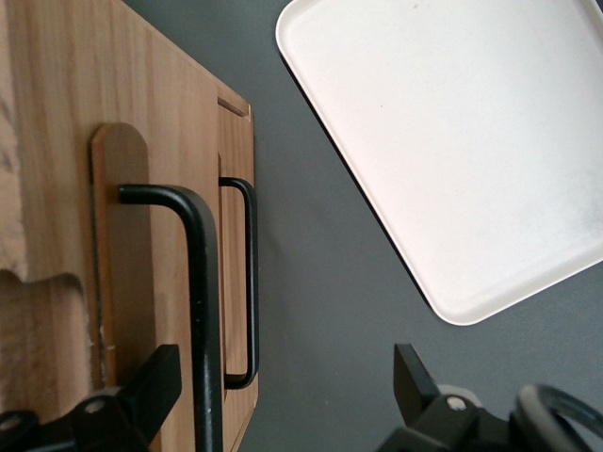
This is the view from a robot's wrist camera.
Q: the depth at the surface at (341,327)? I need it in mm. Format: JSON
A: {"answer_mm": 409}
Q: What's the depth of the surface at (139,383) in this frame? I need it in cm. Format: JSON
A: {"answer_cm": 11.1}
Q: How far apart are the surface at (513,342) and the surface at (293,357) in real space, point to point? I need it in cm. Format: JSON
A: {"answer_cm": 24.2}
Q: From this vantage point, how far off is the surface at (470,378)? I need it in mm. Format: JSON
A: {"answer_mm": 399}
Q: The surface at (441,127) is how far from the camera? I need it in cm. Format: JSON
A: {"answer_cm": 36.8}
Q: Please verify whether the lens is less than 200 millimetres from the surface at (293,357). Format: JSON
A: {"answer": false}
